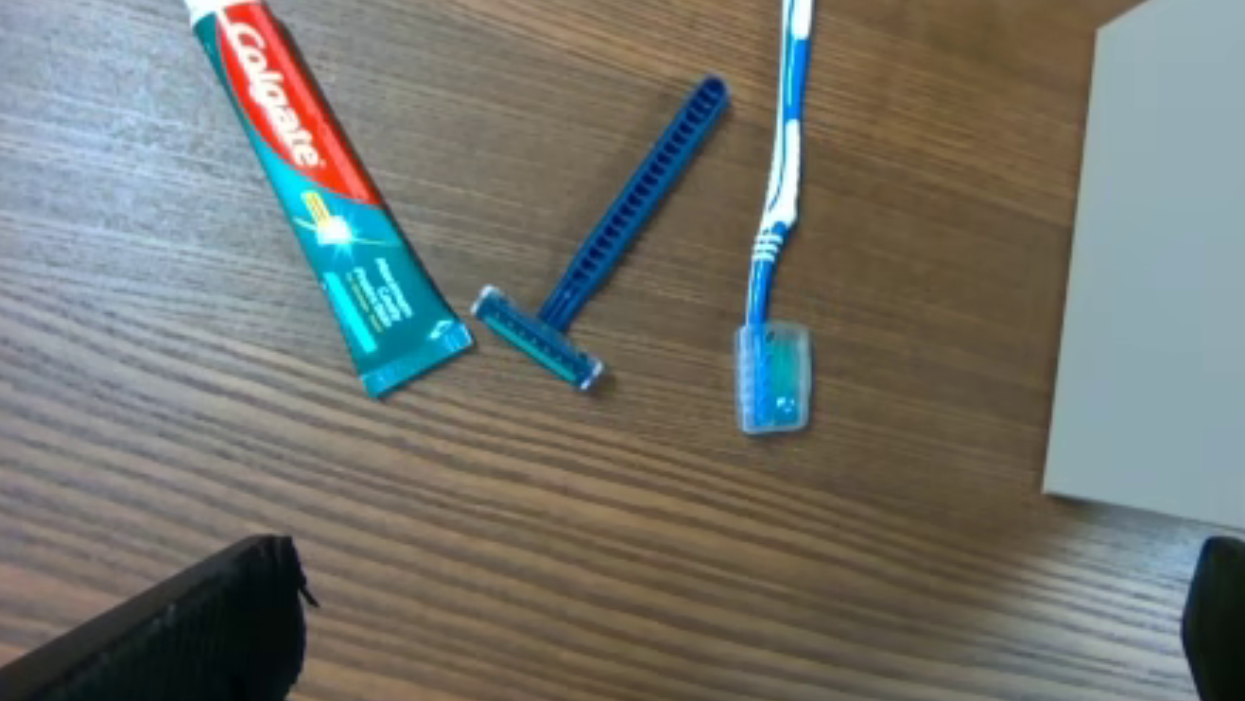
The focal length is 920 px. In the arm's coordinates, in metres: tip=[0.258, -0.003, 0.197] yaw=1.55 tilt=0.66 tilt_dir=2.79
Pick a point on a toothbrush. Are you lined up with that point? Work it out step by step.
Toothbrush: at (769, 341)
Spot straight below the gripper: (587, 461)
Gap right in the picture ≈ 0.060 m
Gap up in the picture ≈ 0.039 m
Picture right, in the arm's axes = (cos(yaw), sin(yaw)) = (cos(1.55), sin(1.55)) = (0.021, 1.000)
Picture up, in the arm's axes = (-sin(yaw), cos(yaw)) = (-1.000, 0.021)
Move = gap right × picture right + gap up × picture up = 0.060 × (0.021, 1.000) + 0.039 × (-1.000, 0.021) = (-0.038, 0.061) m
New position = tip + move = (0.258, -0.003) + (-0.038, 0.061) = (0.220, 0.058) m
Distance to move = √((-0.038)² + 0.061²) = 0.072 m
Lined up (within 0.02 m)? 0.072 ≥ 0.02, so no
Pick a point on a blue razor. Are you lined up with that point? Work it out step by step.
Blue razor: at (531, 330)
Spot straight below the gripper: (587, 461)
Gap right in the picture ≈ -0.019 m
Gap up in the picture ≈ 0.041 m
Picture right, in the arm's axes = (cos(yaw), sin(yaw)) = (cos(1.55), sin(1.55)) = (0.021, 1.000)
Picture up, in the arm's axes = (-sin(yaw), cos(yaw)) = (-1.000, 0.021)
Move = gap right × picture right + gap up × picture up = -0.019 × (0.021, 1.000) + 0.041 × (-1.000, 0.021) = (-0.041, -0.018) m
New position = tip + move = (0.258, -0.003) + (-0.041, -0.018) = (0.217, -0.021) m
Distance to move = √((-0.041)² + (-0.018)²) = 0.045 m
Lined up (within 0.02 m)? 0.045 ≥ 0.02, so no
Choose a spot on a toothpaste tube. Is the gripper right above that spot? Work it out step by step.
Toothpaste tube: at (404, 330)
Spot straight below the gripper: (587, 461)
Gap right in the picture ≈ -0.057 m
Gap up in the picture ≈ 0.040 m
Picture right, in the arm's axes = (cos(yaw), sin(yaw)) = (cos(1.55), sin(1.55)) = (0.021, 1.000)
Picture up, in the arm's axes = (-sin(yaw), cos(yaw)) = (-1.000, 0.021)
Move = gap right × picture right + gap up × picture up = -0.057 × (0.021, 1.000) + 0.040 × (-1.000, 0.021) = (-0.041, -0.056) m
New position = tip + move = (0.258, -0.003) + (-0.041, -0.056) = (0.217, -0.059) m
Distance to move = √((-0.041)² + (-0.056)²) = 0.069 m
Lined up (within 0.02 m)? 0.069 ≥ 0.02, so no
